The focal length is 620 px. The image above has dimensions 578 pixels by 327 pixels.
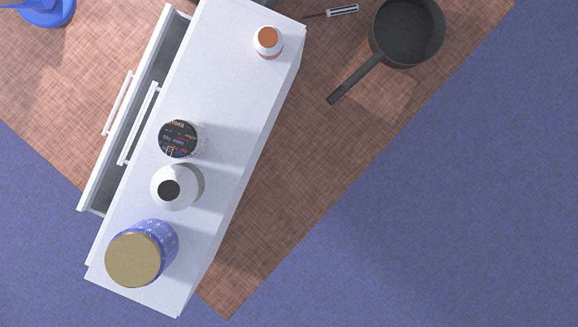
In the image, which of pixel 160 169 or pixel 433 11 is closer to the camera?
pixel 160 169

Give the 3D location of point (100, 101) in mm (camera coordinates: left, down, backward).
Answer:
(459, -150, -1514)

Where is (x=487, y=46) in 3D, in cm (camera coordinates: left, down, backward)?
(-76.7, -45.1, -239.9)

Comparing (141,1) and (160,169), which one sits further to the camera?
(141,1)

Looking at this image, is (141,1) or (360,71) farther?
(141,1)

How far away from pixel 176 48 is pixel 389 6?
523mm

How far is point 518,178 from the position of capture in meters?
2.419

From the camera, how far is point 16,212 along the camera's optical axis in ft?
7.918

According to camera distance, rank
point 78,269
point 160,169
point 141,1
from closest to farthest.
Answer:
point 160,169, point 141,1, point 78,269

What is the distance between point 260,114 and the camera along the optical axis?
3.341 feet

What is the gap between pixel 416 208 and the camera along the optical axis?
2422mm

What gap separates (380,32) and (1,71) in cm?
92.6

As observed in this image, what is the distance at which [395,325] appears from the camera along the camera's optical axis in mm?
2439

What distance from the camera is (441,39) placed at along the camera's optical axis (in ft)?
4.718

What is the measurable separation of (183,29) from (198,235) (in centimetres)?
65.1

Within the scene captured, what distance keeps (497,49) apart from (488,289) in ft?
3.073

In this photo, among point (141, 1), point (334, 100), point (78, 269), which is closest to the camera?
point (334, 100)

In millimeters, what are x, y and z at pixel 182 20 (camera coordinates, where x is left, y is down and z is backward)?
(250, -335, -1460)

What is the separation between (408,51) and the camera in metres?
1.509

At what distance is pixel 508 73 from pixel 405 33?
106.1cm

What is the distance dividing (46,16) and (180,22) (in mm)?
320

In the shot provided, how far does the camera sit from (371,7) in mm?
1509

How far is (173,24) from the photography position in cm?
140.1
